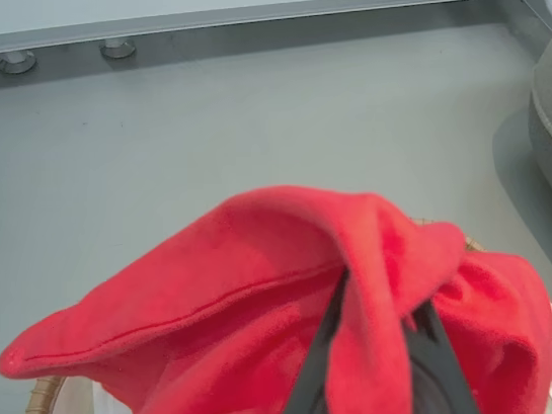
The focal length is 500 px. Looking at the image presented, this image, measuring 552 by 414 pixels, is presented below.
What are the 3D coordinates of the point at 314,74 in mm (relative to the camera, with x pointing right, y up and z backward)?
(51, 166, -632)

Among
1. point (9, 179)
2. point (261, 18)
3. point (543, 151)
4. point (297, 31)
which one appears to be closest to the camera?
point (543, 151)

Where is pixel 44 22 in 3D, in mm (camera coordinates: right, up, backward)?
(-218, 176, -524)

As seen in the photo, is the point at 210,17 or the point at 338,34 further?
the point at 338,34

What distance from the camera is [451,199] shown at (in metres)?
0.530

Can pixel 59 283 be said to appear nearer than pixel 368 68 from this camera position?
Yes

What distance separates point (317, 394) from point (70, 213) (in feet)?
1.578

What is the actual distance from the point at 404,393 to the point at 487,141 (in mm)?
583

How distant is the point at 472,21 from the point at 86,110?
540mm

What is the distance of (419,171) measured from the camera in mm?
551

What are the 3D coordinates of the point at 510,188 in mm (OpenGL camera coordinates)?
(274, 23, -542)

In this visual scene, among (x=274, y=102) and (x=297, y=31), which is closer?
(x=274, y=102)

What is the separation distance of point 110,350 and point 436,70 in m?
0.613

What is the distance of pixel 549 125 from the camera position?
0.443 meters

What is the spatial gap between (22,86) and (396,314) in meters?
0.612

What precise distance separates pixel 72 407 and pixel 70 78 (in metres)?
0.429

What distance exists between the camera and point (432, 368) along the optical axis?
0.230 feet

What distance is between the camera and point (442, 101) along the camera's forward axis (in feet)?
2.026

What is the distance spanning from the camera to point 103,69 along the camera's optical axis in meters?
0.619

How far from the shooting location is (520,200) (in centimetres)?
53.2

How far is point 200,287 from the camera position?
12.5 cm

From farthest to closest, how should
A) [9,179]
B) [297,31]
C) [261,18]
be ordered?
1. [297,31]
2. [261,18]
3. [9,179]

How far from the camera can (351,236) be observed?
8.2cm
